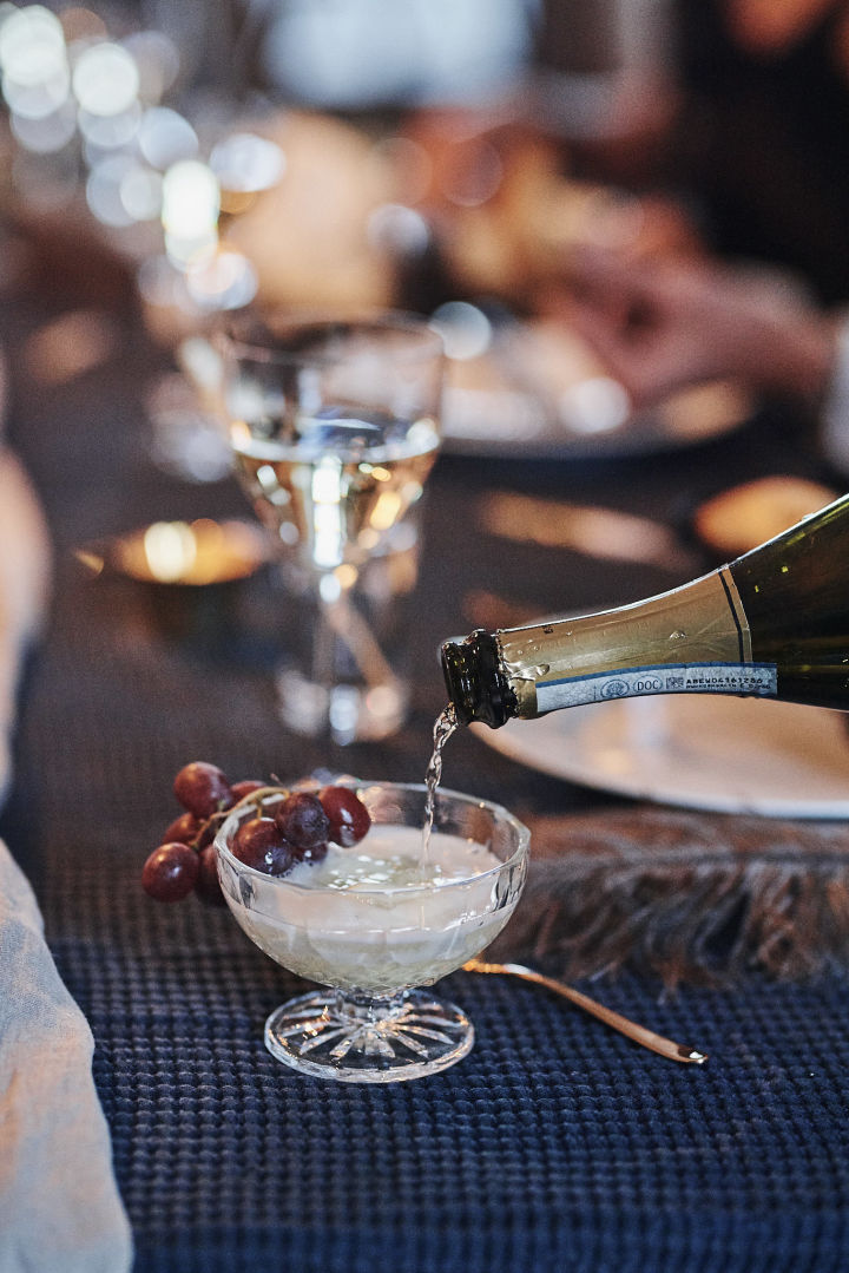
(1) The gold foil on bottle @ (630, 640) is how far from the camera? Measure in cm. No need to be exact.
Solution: 61 centimetres
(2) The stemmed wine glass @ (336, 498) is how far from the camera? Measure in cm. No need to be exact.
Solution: 80 centimetres
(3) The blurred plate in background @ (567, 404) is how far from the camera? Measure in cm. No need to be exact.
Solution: 122 centimetres
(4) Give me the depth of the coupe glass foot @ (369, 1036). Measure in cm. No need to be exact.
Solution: 62 centimetres
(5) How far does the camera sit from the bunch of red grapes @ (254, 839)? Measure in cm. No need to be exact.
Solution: 62 centimetres
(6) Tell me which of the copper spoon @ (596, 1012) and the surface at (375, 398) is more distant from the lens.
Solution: the surface at (375, 398)
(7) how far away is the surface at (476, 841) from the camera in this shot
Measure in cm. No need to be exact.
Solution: 64 centimetres
